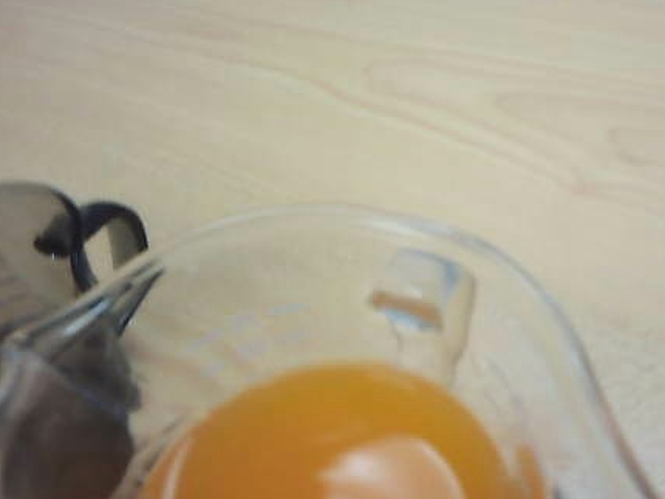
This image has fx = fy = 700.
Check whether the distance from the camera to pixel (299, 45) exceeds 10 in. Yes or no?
Yes.
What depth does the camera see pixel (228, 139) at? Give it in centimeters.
It's 28.8 cm away.
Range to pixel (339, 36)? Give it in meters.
Its depth is about 0.342 m.
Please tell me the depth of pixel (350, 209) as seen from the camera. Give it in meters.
I'd estimate 0.236 m.
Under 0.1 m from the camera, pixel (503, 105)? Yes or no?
No.
